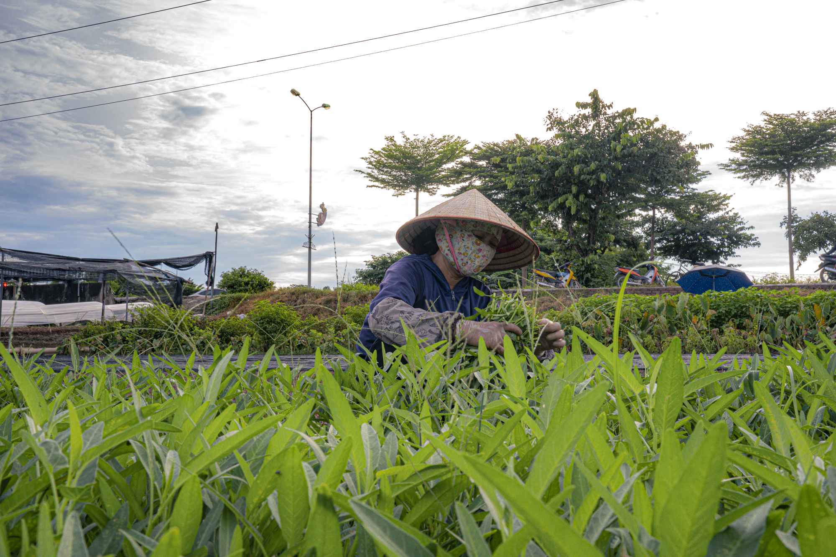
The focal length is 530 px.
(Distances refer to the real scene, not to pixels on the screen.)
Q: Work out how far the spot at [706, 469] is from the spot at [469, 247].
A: about 119 cm
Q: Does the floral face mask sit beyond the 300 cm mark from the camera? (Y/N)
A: N
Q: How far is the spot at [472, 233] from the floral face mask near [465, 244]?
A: about 4 cm
